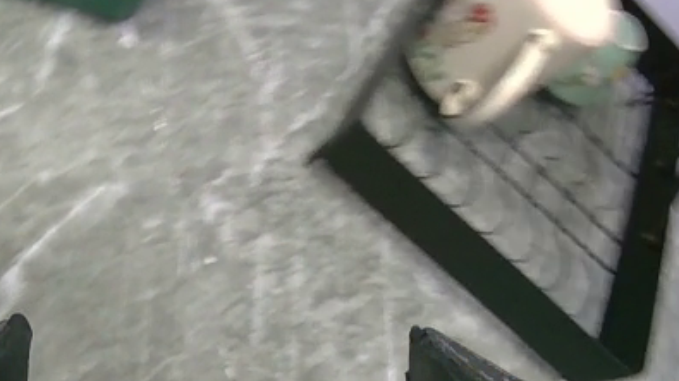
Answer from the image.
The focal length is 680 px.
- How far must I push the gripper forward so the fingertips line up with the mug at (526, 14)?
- That'd be 34 cm.
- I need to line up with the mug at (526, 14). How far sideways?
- Estimate: 19 cm to the right.
